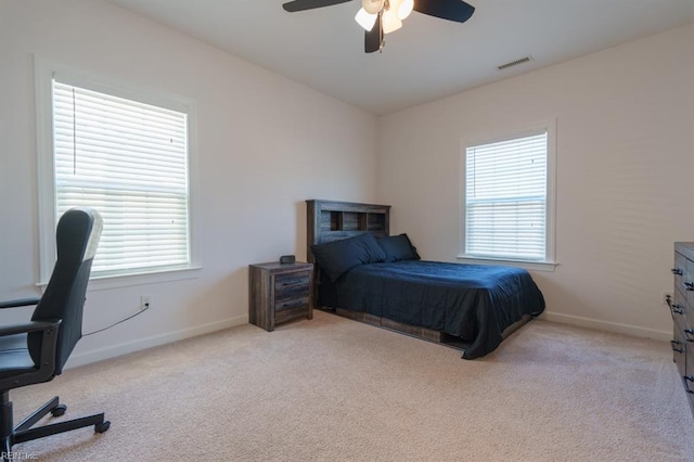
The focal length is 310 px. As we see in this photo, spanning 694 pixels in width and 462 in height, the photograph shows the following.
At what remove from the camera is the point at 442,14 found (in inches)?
81.2

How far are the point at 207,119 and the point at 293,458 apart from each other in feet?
9.20

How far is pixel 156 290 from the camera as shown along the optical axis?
2637 mm

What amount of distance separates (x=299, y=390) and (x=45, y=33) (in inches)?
116

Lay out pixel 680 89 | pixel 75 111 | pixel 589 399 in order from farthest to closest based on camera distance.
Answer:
pixel 680 89 > pixel 75 111 > pixel 589 399

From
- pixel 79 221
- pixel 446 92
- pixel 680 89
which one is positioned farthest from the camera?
pixel 446 92

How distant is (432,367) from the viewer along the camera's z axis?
7.39 ft

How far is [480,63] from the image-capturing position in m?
3.25

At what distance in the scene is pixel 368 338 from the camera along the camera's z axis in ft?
9.22

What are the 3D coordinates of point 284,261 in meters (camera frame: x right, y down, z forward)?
(-0.68, 0.33, 3.35)

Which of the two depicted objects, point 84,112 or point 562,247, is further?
point 562,247

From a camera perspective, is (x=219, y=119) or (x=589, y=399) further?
(x=219, y=119)

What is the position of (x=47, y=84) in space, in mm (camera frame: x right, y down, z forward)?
(-2055, -1007, 2123)

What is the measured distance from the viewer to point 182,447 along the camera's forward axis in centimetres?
144

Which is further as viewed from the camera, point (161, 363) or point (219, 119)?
point (219, 119)

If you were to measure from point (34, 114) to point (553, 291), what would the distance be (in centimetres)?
472

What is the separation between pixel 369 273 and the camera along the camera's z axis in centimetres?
327

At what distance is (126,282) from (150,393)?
3.23 ft

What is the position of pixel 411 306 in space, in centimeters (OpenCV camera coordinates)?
(59, 69, 285)

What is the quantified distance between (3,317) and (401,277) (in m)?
2.95

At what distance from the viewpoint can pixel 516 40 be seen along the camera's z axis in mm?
2838

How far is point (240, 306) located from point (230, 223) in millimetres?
860

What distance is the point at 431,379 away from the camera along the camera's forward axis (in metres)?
2.08
